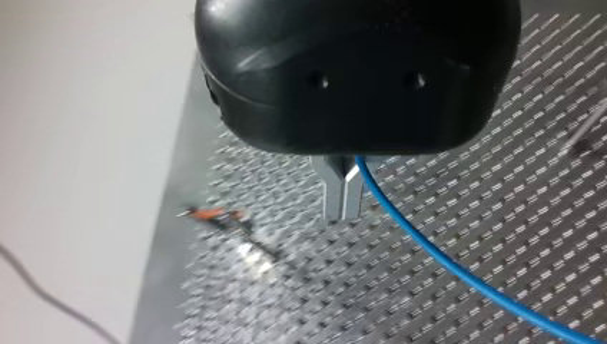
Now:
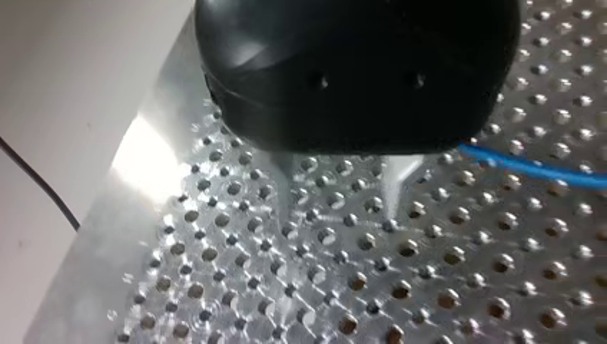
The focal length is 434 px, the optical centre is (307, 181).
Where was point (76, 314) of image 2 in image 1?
out of view
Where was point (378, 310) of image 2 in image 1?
out of view
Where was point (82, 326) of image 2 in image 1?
out of view
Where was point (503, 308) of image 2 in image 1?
out of view
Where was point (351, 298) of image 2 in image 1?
out of view
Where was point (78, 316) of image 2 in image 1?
out of view
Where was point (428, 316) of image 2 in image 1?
out of view
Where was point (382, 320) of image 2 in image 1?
out of view
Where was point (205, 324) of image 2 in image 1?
out of view
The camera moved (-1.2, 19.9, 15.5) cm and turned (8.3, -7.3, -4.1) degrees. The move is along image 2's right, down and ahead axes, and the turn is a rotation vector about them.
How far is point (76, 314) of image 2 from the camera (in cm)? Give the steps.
In image 1: out of view, so can't triangulate
Estimated depth ≈ 23.4 cm
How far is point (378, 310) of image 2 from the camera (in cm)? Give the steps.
In image 1: out of view, so can't triangulate
Estimated depth ≈ 19.8 cm
